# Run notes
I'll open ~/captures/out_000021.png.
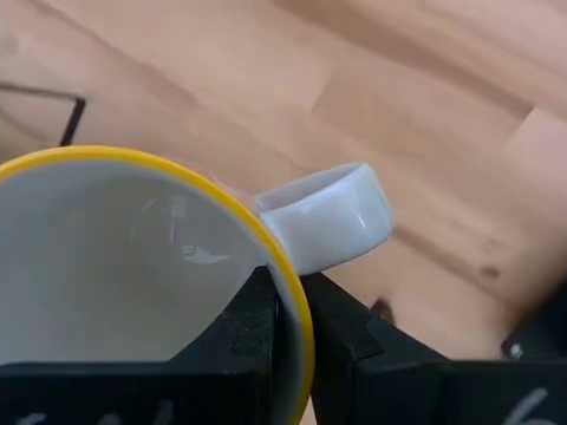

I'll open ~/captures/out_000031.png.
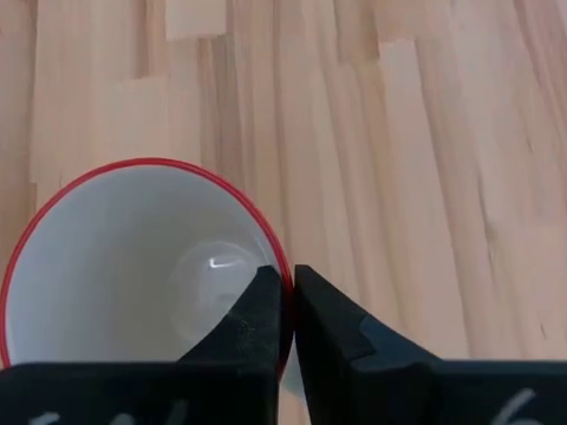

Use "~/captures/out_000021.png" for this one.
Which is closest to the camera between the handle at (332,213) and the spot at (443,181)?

the handle at (332,213)

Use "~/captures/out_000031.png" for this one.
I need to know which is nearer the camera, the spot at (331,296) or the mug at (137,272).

the spot at (331,296)

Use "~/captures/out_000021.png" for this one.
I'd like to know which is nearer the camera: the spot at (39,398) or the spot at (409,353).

the spot at (39,398)

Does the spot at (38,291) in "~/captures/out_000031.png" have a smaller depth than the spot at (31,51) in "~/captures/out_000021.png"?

yes

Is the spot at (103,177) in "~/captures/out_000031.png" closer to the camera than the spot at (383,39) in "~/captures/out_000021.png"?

yes

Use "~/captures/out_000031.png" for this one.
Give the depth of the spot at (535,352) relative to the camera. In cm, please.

22.2 centimetres

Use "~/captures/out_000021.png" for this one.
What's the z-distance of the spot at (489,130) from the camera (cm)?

33.0 centimetres

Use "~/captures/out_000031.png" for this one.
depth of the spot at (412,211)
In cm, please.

23.7 centimetres

